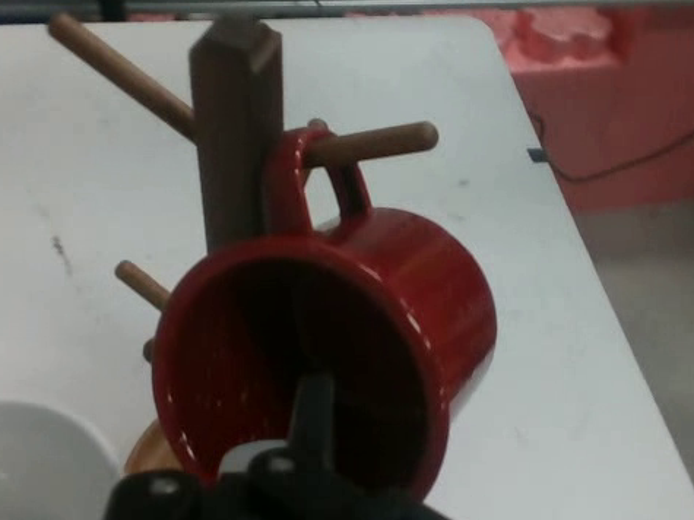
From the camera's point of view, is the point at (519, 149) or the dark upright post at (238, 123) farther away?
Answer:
point at (519, 149)
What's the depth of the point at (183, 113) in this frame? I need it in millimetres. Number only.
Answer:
293
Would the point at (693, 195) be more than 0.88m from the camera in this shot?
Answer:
yes
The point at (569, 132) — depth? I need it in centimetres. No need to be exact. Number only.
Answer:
136
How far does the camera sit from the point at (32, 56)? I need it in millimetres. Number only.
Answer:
768
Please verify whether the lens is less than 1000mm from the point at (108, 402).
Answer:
yes
